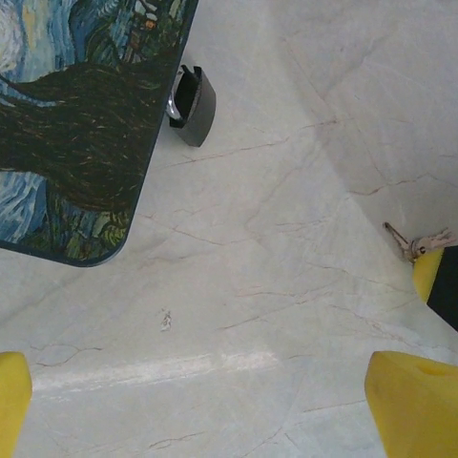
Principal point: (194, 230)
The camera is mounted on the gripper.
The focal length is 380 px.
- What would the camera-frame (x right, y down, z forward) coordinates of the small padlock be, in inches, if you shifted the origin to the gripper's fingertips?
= (-0.1, -3.8, 3.4)
